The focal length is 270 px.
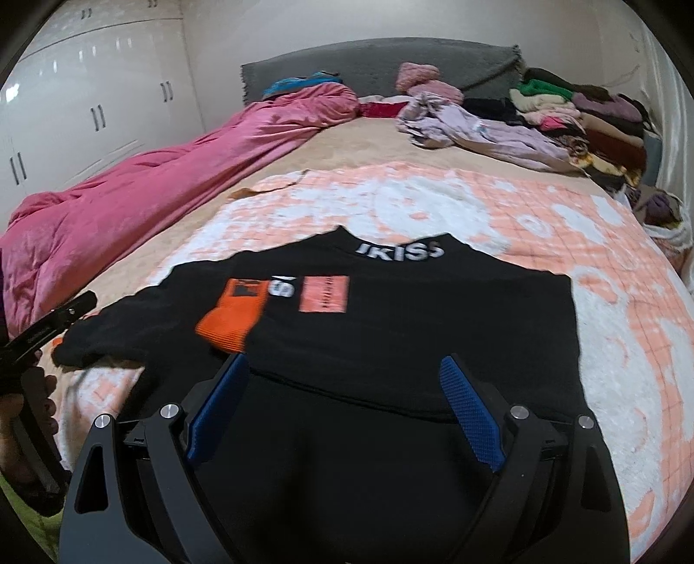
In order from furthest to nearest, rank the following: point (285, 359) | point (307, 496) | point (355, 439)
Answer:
point (285, 359) → point (355, 439) → point (307, 496)

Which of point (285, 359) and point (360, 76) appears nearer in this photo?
point (285, 359)

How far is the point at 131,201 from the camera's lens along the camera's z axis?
0.47 metres

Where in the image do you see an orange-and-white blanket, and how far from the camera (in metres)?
(542, 217), 0.347 metres

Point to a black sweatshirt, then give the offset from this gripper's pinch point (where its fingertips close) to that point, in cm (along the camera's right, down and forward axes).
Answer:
(412, 330), offset (5.4, 0.0, 8.2)

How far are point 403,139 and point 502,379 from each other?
87.3 cm

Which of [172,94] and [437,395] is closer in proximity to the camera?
[437,395]

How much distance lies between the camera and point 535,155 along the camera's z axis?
0.54m

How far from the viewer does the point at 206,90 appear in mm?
1877

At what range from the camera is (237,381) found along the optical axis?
0.318ft

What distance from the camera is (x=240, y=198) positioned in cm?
53.5

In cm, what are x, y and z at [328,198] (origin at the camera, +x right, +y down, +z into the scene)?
(-2.9, -15.7, 45.9)

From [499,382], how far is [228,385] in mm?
177

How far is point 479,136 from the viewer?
0.65m

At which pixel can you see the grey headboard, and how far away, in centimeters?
[378,65], 138.3 centimeters

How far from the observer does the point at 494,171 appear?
52.8cm

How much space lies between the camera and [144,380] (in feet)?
0.59

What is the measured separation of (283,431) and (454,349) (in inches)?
5.56

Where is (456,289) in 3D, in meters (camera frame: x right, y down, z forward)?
(0.104, 0.003, 0.235)

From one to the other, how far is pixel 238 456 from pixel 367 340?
134 millimetres
